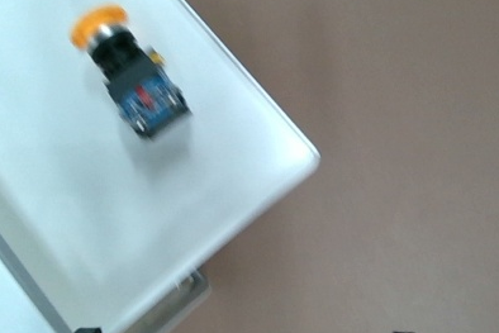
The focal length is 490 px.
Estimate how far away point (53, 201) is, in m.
0.32
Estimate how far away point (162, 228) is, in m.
0.31
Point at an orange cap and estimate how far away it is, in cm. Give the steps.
Location: (110, 14)
Edges: (71, 40), (121, 8)
Size in the image = √((121 − 71)² + (40 − 8)²) = 59 px
Actual size ≈ 3.7 cm
Depth = focal length × actual size / size in the image = 490 × 3.7 / 59 = 30.7 cm
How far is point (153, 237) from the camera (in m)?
0.31
